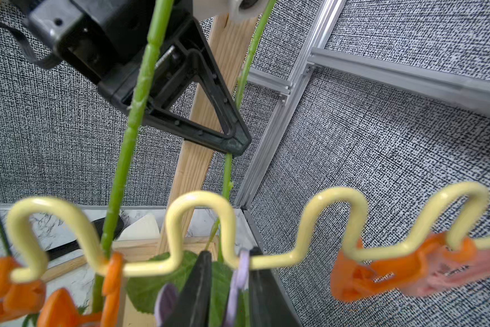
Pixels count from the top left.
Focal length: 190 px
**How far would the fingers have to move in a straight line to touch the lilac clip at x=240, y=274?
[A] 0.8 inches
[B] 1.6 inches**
A

